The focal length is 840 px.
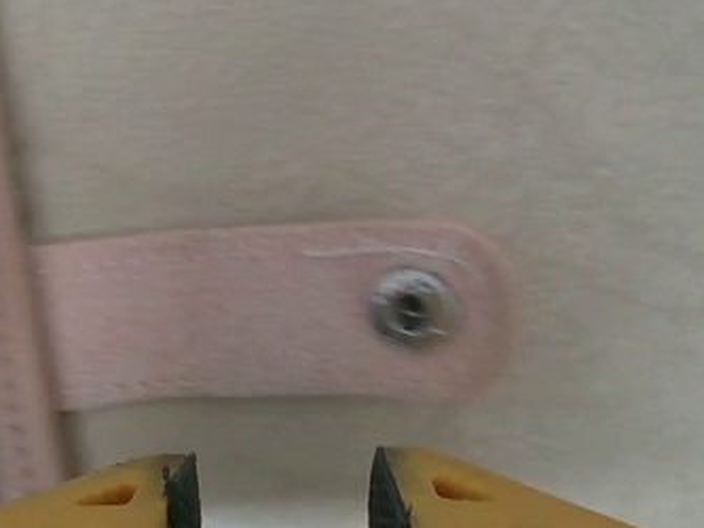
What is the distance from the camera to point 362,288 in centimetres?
10.8

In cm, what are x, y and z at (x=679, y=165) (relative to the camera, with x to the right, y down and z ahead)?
(4.1, -1.3, 10.8)

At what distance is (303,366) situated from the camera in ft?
0.358

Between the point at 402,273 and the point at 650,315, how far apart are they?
3.3 centimetres

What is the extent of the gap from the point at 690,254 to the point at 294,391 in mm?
54

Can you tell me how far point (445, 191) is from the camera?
4.17 inches

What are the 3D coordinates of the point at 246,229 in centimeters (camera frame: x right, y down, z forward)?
(-1.3, -0.4, 10.4)

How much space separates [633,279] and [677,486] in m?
0.031

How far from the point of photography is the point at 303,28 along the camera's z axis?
0.099 m

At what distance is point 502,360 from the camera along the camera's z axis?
0.369 feet

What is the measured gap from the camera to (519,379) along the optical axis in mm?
113

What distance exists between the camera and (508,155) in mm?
106

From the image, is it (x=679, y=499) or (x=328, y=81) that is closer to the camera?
(x=328, y=81)

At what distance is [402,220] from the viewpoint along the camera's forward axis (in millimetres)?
106

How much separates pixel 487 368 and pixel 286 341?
2.7 centimetres

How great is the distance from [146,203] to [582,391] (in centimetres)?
6.2

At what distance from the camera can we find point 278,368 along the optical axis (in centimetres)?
10.9

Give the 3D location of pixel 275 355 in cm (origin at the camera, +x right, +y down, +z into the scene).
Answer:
(-1.0, 1.2, 10.8)

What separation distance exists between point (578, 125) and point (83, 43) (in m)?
0.062
